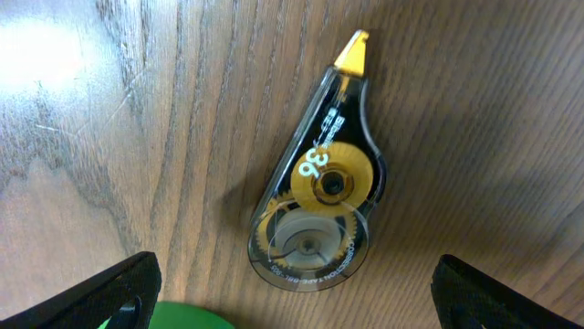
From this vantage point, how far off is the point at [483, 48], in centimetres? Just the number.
9.8
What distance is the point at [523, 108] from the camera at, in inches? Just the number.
4.4
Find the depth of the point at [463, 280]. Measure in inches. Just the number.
3.1
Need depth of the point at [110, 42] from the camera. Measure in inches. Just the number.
3.2
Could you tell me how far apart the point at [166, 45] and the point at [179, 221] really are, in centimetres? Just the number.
6.6
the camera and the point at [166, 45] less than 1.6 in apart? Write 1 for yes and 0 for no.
0
